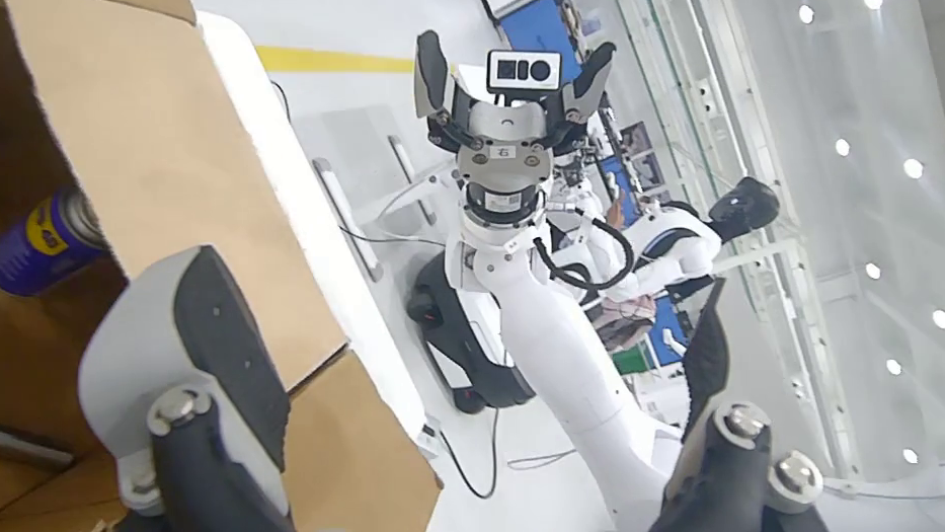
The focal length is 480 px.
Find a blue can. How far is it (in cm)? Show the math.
Location: (40, 233)
Opposite edges: (25, 216), (61, 280)
Apparent span = √((61 − 25)² + (280 − 216)²) = 73 px
True span ≈ 4.1 cm
Distance from the camera = focal length × true span / apparent span = 480 × 4.1 / 73 = 27.0 cm
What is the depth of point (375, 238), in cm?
187.4
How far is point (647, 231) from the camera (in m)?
1.862
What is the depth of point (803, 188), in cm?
754.1
